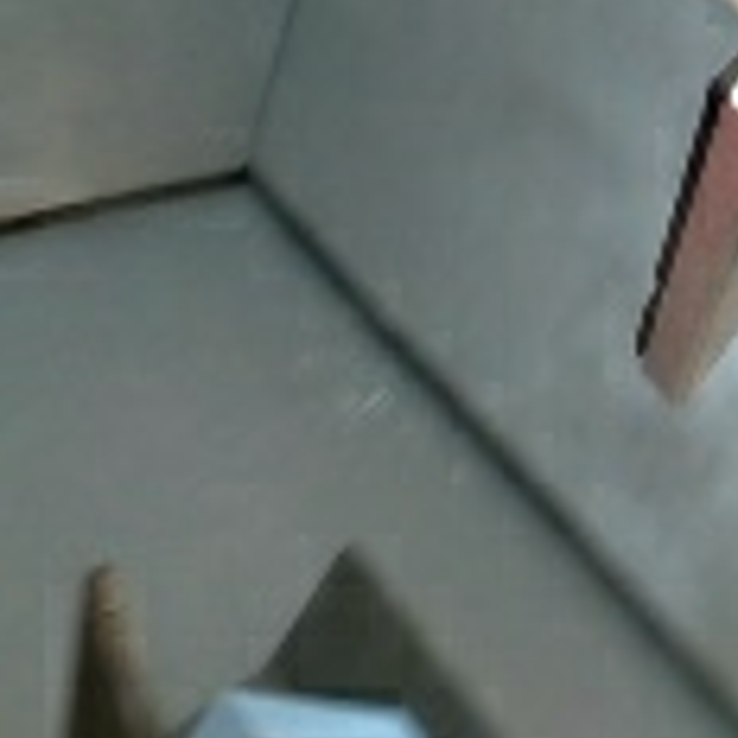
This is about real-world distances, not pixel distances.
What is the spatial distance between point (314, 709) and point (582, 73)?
310 mm

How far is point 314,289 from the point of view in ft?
1.597

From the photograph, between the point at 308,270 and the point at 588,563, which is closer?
the point at 588,563

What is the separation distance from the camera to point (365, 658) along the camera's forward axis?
31.5 centimetres

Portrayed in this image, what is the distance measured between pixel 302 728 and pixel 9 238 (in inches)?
10.67

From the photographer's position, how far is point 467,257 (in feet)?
1.530

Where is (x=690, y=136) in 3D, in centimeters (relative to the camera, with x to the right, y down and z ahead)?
(14.8, -8.0, 45.2)

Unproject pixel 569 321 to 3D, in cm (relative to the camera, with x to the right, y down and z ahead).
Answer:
(8.9, -1.6, 44.2)

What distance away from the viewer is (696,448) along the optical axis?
409 millimetres

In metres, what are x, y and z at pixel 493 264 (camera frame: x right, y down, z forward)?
(0.058, -0.037, 0.461)

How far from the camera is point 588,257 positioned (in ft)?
1.472

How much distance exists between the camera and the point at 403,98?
504mm

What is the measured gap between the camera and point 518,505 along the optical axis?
43.0cm

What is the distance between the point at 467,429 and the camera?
0.451 meters

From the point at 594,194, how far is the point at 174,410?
204 millimetres

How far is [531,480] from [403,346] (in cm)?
7.9

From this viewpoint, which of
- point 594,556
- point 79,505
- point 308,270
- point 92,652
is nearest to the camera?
point 92,652

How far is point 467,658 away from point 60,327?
0.192 m

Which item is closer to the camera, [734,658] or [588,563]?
[734,658]

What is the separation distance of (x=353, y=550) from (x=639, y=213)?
7.94 inches

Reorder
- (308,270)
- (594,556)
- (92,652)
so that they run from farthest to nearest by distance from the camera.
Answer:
(308,270), (594,556), (92,652)

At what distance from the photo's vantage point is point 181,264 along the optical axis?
0.466 metres

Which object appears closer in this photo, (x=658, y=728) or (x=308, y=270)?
(x=658, y=728)
